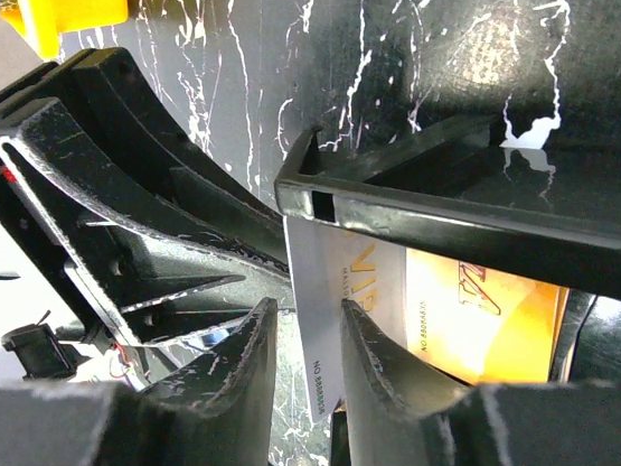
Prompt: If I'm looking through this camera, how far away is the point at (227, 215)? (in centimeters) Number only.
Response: 18

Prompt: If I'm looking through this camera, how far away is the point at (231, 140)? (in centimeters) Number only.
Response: 25

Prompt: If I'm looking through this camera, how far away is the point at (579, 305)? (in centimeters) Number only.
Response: 14

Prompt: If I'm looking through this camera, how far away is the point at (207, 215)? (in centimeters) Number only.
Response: 18

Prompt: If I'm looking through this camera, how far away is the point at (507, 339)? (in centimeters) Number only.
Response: 15

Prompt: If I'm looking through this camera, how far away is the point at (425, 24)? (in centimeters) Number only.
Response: 15

